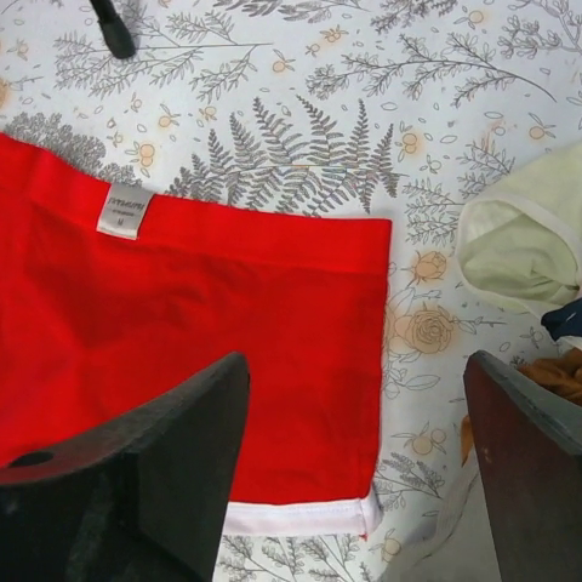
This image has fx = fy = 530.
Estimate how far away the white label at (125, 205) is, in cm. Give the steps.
True size ≈ 3.5 cm
Endpoints: (115, 235), (133, 186)
Apparent size = √((133 - 115)² + (235 - 186)²) = 52 px
Distance from the camera = focal length × true size / apparent size = 530 × 3.5 / 52 = 35.7 cm
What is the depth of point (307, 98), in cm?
35.1
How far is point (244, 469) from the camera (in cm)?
31.2
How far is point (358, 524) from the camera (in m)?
0.296
